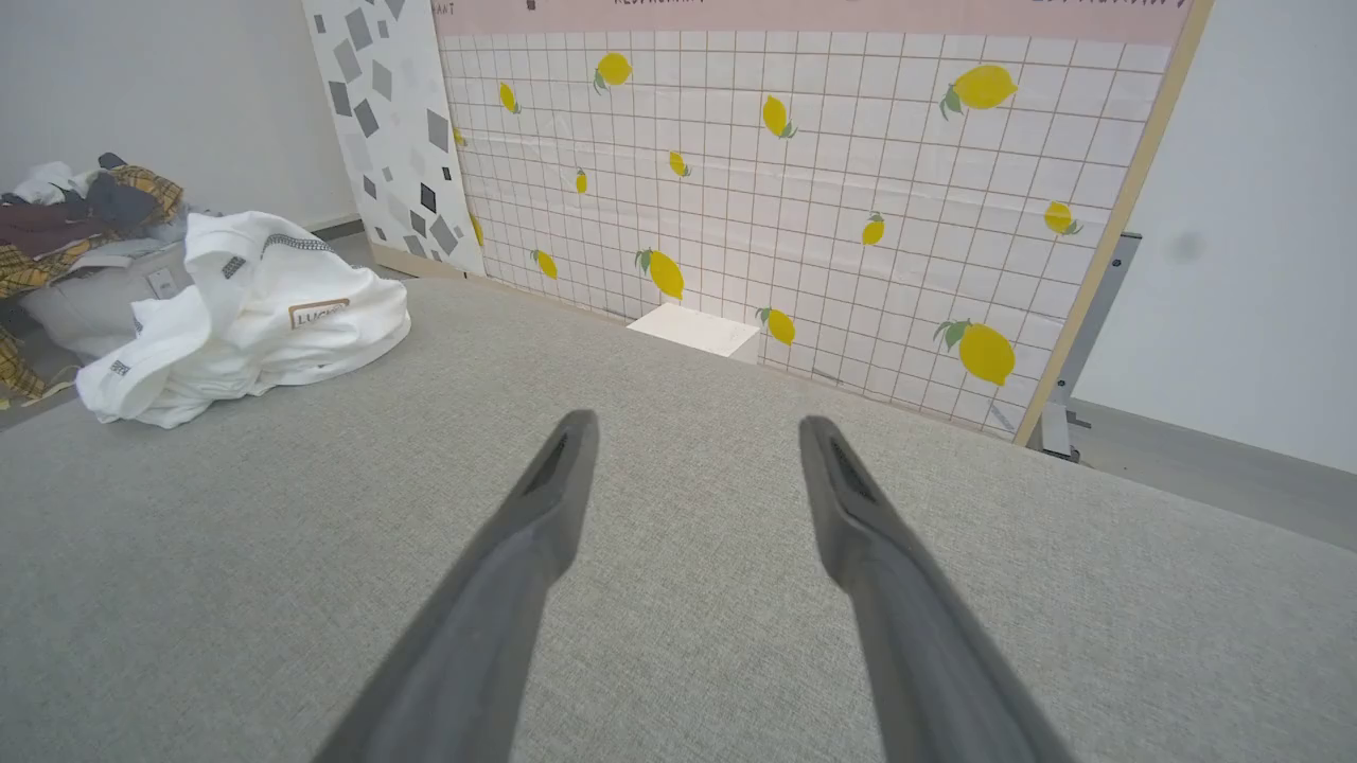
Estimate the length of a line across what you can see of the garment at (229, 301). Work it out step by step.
Physical size ~ 13.5 cm
Edges: (203, 217), (258, 394)
Apparent size = sqrt((258 - 203)**2 + (394 - 217)**2) = 185 px
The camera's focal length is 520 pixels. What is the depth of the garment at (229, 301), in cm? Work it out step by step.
Distance from the camera = focal length * physical size / apparent size = 520 * 13.5 / 185 = 37.9 cm
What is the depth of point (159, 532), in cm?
28.8
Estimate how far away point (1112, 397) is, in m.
0.891
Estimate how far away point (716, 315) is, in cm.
105.0
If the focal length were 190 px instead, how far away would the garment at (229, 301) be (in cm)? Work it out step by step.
Distance from the camera = focal length * physical size / apparent size = 190 * 13.5 / 185 = 13.9 cm
